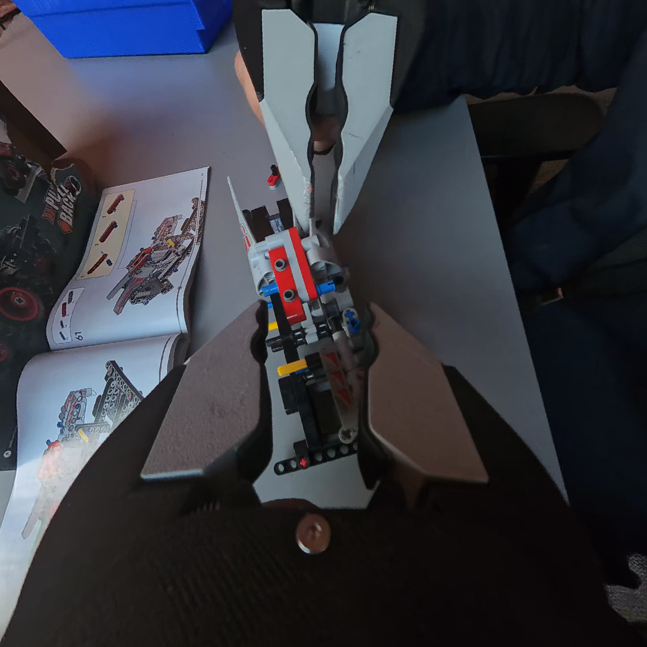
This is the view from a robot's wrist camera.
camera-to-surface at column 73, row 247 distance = 0.276 meters
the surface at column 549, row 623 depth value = 0.040 meters
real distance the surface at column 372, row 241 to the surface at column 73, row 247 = 0.284 meters
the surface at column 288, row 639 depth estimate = 0.038 meters
